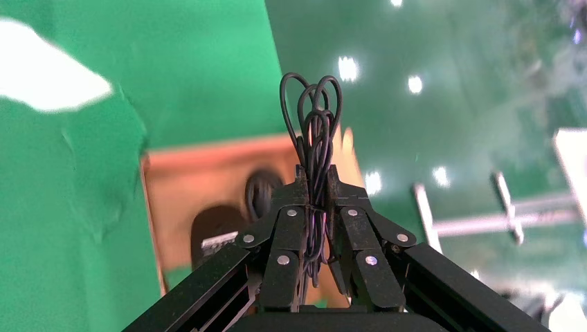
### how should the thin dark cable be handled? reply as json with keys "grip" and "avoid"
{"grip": "hold the bundled middle gently but firmly", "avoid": "yanking or sharply kinking the loops"}

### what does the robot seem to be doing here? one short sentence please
it seems to be moving a bundled cable into or out of a box.

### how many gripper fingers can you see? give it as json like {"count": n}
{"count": 2}

### which of the spot at pixel x=198, y=60 and the spot at pixel x=489, y=104 does the camera see from farther away
the spot at pixel x=489, y=104

